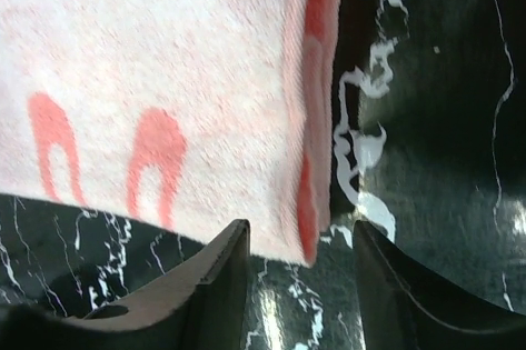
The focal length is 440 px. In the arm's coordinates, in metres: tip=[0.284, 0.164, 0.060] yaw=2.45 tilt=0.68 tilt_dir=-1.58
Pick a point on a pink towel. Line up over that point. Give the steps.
Pink towel: pixel (144, 81)
Where the gripper would land: (354, 182)
Error right in the image ≈ -0.091 m
Error up in the image ≈ 0.041 m
Image right, in the arm's axes = (cos(yaw), sin(yaw)) = (cos(2.45), sin(2.45)) = (-0.770, 0.638)
Image up, in the arm's axes = (-sin(yaw), cos(yaw)) = (-0.638, -0.770)
Move = error right × image right + error up × image up = -0.091 × (-0.770, 0.638) + 0.041 × (-0.638, -0.770) = (0.044, -0.090) m
Target = tip + move = (0.284, 0.164) + (0.044, -0.090) = (0.328, 0.074) m
Distance to move = √(0.044² + (-0.090)²) = 0.100 m
Lined up already (within 0.02 m)? 0.100 ≥ 0.02, so no
